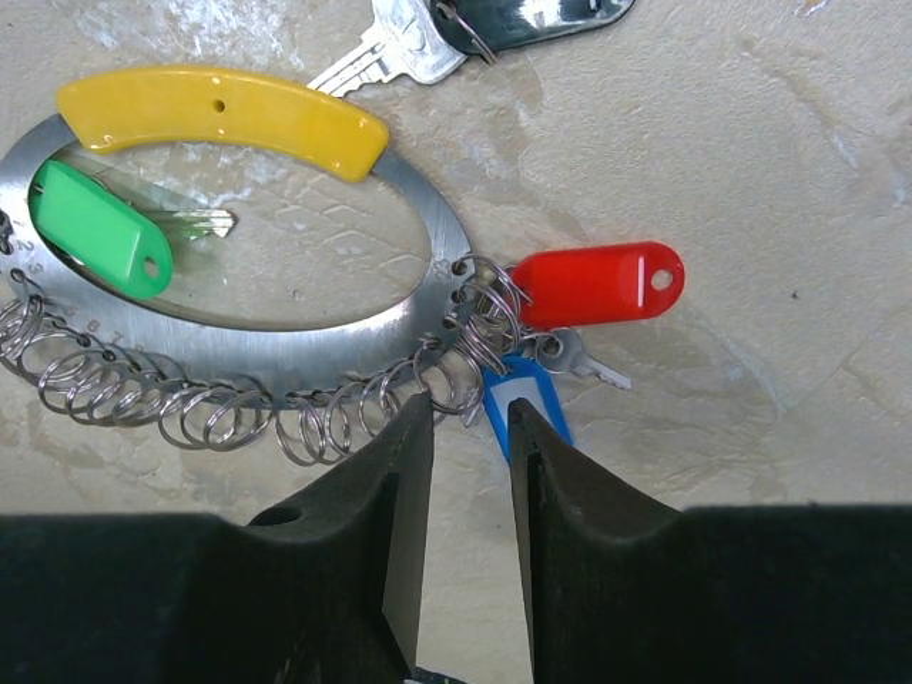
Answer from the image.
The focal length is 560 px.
1. To put a marker next to the silver key at [403, 43] on the side farthest from the green key at [77, 214], should it go on the right or left of the silver key at [403, 43] in the photo?
right
2. Does nudging the red key at [593, 285] on its left side, as the camera sees it, move it closer or farther, relative to the silver key at [403, 43]?
farther
3. If the image's left-right axis were reversed, which side of the green key at [77, 214] would the red key at [593, 285] be on: right or left?
left
